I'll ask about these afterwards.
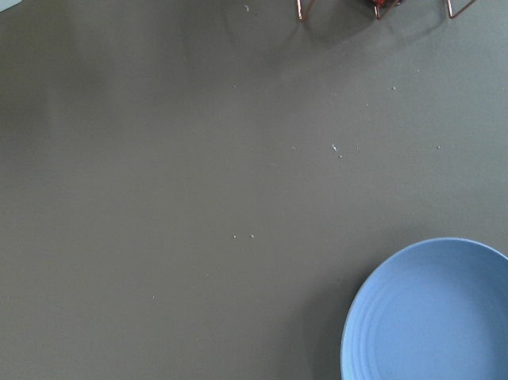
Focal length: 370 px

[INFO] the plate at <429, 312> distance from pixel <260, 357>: 18.2 centimeters
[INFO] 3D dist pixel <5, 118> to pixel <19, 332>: 20.3 centimeters
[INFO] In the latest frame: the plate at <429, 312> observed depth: 38.7 centimeters
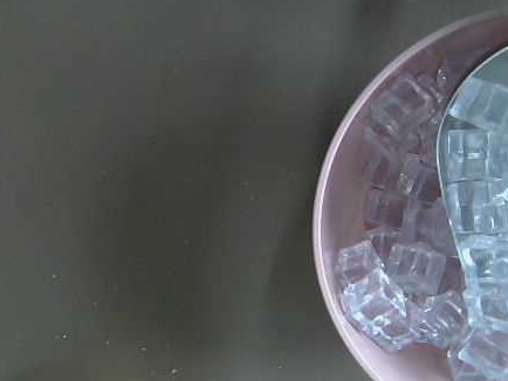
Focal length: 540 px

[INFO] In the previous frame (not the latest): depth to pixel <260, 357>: 36.5 centimeters
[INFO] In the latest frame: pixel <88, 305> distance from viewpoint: 34.8 centimeters
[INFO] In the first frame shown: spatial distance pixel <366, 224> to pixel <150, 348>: 25.0 centimeters
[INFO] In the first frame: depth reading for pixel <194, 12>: 38.4 centimeters
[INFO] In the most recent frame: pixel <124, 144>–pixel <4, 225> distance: 9.5 centimeters
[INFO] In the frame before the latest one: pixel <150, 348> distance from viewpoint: 35.2 centimeters
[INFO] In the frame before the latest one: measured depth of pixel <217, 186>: 37.3 centimeters
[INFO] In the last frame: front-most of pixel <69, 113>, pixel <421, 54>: pixel <421, 54>
